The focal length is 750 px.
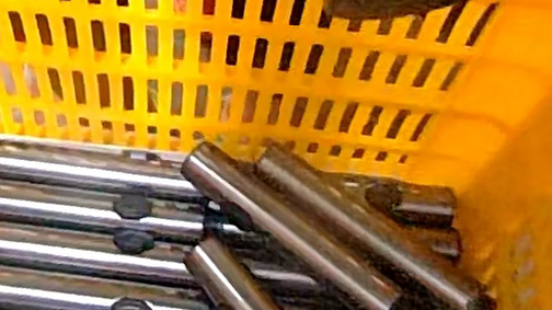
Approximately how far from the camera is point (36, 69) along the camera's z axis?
411 millimetres

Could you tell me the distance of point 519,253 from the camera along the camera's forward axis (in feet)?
1.347

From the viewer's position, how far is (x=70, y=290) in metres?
0.414

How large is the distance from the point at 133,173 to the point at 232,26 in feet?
0.411

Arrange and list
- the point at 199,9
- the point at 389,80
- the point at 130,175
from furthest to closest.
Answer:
1. the point at 130,175
2. the point at 389,80
3. the point at 199,9

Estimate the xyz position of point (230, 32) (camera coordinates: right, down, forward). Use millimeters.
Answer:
(-23, -61, 377)

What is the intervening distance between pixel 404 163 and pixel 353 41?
0.381 feet

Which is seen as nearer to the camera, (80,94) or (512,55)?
(512,55)

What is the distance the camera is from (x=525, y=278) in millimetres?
403

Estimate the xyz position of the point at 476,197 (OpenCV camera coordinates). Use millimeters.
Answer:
(116, 25, 452)

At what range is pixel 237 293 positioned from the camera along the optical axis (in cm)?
40.0

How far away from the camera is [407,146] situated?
45.4 centimetres

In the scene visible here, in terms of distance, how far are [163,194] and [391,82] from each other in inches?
5.76

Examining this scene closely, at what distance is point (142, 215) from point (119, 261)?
0.103ft

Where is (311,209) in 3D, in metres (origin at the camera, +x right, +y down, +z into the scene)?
(0.020, 0.031, 0.427)

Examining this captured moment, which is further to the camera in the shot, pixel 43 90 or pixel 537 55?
pixel 43 90

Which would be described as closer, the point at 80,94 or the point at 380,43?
the point at 380,43

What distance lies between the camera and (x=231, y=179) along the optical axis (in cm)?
43.2

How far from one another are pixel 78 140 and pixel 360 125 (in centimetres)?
17.7

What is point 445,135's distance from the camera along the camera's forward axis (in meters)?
0.436

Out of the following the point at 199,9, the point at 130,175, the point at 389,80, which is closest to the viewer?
the point at 199,9

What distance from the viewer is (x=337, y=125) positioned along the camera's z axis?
443mm

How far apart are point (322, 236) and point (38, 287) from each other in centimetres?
16.3
